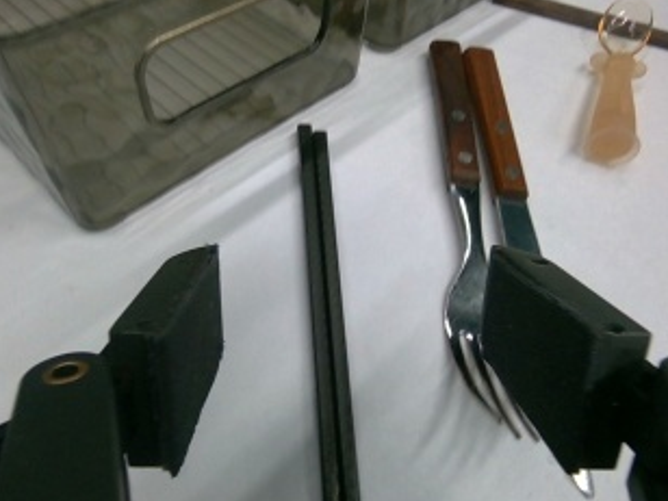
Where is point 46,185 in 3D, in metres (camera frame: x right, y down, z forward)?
(-0.106, -0.024, 0.167)

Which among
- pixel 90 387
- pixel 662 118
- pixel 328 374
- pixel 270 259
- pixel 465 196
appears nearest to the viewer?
pixel 90 387

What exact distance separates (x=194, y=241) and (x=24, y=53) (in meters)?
0.079

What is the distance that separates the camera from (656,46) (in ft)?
0.930

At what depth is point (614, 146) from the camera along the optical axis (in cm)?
21.3

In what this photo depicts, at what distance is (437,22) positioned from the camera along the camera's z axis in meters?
0.268

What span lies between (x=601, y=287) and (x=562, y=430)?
12.3cm

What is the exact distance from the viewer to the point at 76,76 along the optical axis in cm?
12.5

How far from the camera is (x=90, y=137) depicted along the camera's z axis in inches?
5.52

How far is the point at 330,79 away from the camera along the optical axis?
218 mm

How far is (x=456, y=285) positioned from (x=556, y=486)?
0.223 feet

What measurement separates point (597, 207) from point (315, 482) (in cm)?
16.1

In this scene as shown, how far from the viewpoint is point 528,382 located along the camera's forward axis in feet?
0.279

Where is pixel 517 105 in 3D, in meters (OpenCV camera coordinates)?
(0.091, -0.072, 0.238)

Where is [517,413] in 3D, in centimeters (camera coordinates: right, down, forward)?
(5.6, 5.0, 14.7)

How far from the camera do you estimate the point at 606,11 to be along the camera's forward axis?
0.291m

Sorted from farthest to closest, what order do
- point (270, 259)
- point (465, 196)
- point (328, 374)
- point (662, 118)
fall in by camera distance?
1. point (662, 118)
2. point (465, 196)
3. point (270, 259)
4. point (328, 374)

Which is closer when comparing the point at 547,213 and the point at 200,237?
the point at 200,237

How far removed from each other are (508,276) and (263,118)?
0.460 feet

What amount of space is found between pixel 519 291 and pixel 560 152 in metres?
0.160

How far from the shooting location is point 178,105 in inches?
6.34

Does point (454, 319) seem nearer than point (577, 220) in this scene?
Yes

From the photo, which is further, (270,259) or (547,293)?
(270,259)
